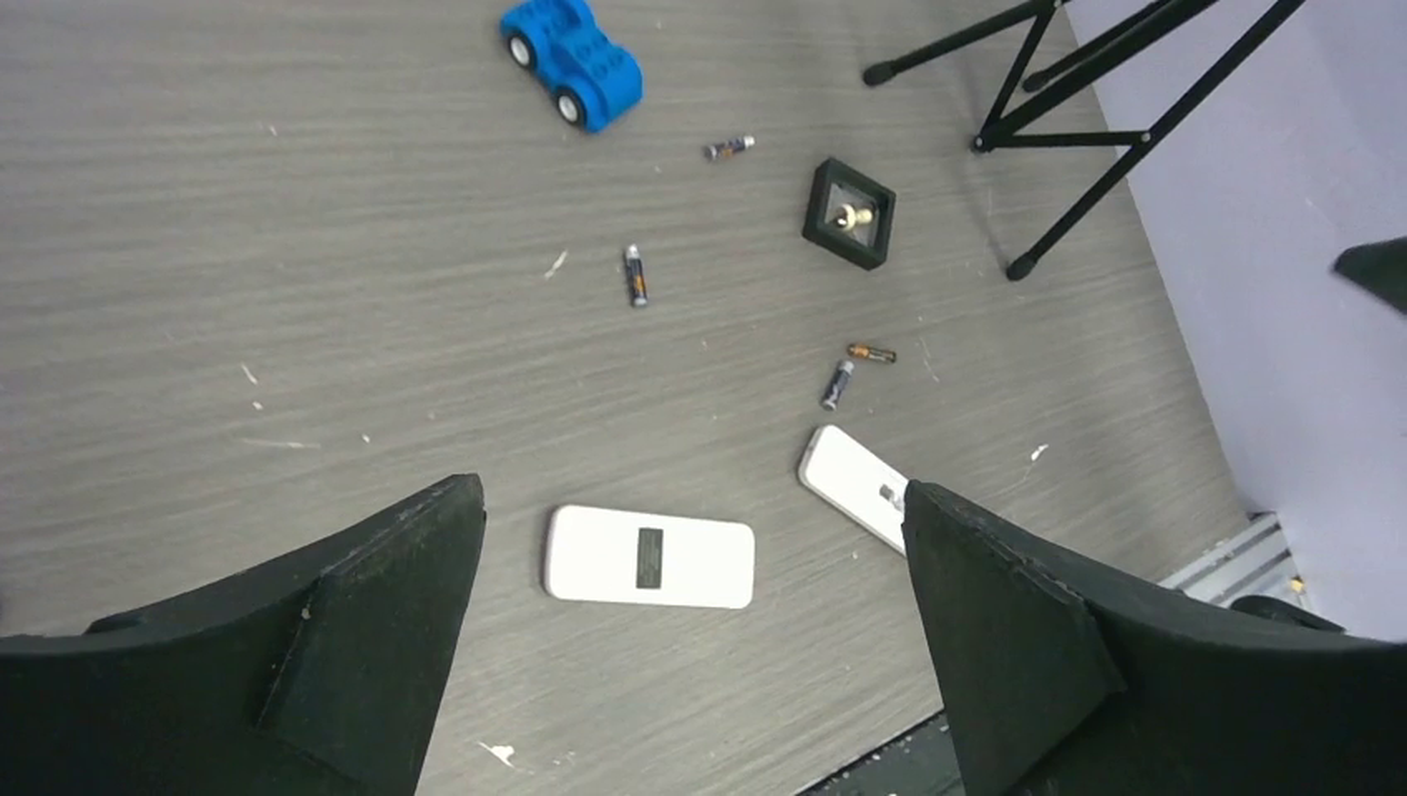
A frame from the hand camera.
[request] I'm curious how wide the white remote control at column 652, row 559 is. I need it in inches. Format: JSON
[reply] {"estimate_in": 2.1}
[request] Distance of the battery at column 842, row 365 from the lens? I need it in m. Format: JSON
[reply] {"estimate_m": 0.551}
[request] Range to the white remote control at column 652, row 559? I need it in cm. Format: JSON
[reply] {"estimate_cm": 43.7}
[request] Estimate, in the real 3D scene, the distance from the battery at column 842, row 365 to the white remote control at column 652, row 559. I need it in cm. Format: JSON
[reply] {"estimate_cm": 21.7}
